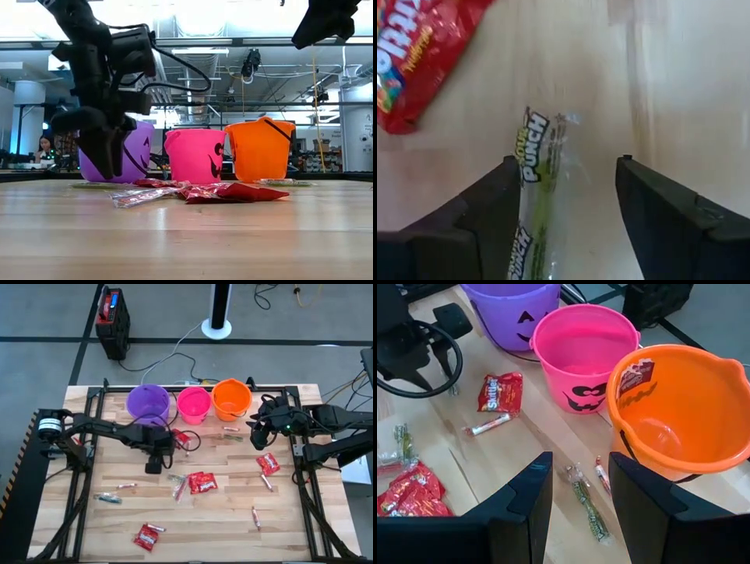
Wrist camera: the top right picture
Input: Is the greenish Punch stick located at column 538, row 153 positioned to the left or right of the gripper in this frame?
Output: Left.
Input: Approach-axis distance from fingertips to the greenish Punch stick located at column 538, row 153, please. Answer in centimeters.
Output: About 1.2 cm.
